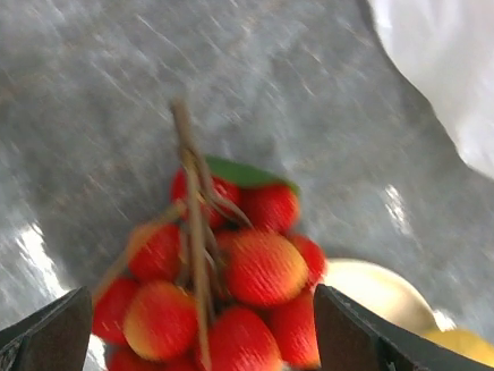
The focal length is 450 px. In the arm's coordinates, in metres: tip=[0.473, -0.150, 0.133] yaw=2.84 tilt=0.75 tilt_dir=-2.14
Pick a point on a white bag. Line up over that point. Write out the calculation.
White bag: pixel (474, 35)
Where the gripper would land: (167, 254)
Gap right in the picture ≈ 0.129 m
Gap up in the picture ≈ 0.099 m
Picture right, in the arm's axes = (cos(yaw), sin(yaw)) = (cos(2.84), sin(2.84)) = (-0.955, 0.297)
Picture up, in the arm's axes = (-sin(yaw), cos(yaw)) = (-0.297, -0.955)
Move = gap right × picture right + gap up × picture up = 0.129 × (-0.955, 0.297) + 0.099 × (-0.297, -0.955) = (-0.153, -0.056) m
New position = tip + move = (0.473, -0.150) + (-0.153, -0.056) = (0.320, -0.206) m
Distance to move = √((-0.153)² + (-0.056)²) = 0.163 m
Lined up before moving (within 0.02 m)? 0.163 ≥ 0.02, so no
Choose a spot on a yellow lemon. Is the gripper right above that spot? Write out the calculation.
Yellow lemon: pixel (461, 342)
Where the gripper would land: (167, 254)
Gap right in the picture ≈ 0.186 m
Gap up in the picture ≈ -0.067 m
Picture right, in the arm's axes = (cos(yaw), sin(yaw)) = (cos(2.84), sin(2.84)) = (-0.955, 0.297)
Picture up, in the arm's axes = (-sin(yaw), cos(yaw)) = (-0.297, -0.955)
Move = gap right × picture right + gap up × picture up = 0.186 × (-0.955, 0.297) + (-0.067) × (-0.297, -0.955) = (-0.158, 0.119) m
New position = tip + move = (0.473, -0.150) + (-0.158, 0.119) = (0.315, -0.031) m
Distance to move = √((-0.158)² + 0.119²) = 0.198 m
Lined up (within 0.02 m)? 0.198 ≥ 0.02, so no
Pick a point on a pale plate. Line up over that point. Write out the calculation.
Pale plate: pixel (377, 288)
Where the gripper would land: (167, 254)
Gap right in the picture ≈ 0.148 m
Gap up in the picture ≈ -0.039 m
Picture right, in the arm's axes = (cos(yaw), sin(yaw)) = (cos(2.84), sin(2.84)) = (-0.955, 0.297)
Picture up, in the arm's axes = (-sin(yaw), cos(yaw)) = (-0.297, -0.955)
Move = gap right × picture right + gap up × picture up = 0.148 × (-0.955, 0.297) + (-0.039) × (-0.297, -0.955) = (-0.130, 0.081) m
New position = tip + move = (0.473, -0.150) + (-0.130, 0.081) = (0.343, -0.069) m
Distance to move = √((-0.130)² + 0.081²) = 0.153 m
Lined up before moving (within 0.02 m)? 0.153 ≥ 0.02, so no
